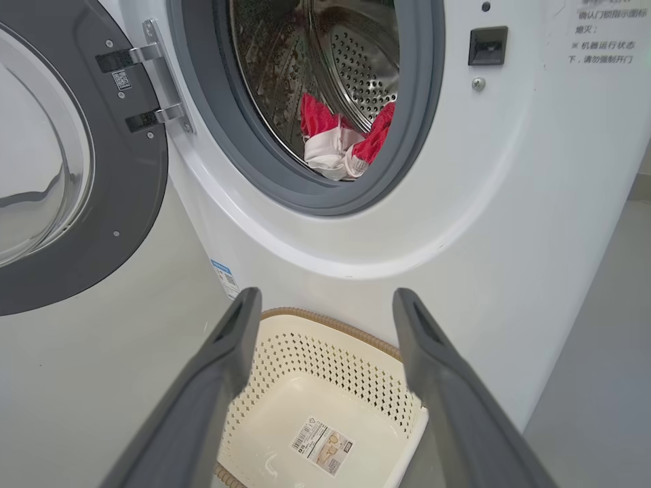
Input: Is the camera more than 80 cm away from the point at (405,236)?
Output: no
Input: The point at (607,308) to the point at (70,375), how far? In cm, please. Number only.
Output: 109.4
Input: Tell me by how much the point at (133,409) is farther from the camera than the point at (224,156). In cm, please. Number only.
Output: 9.5
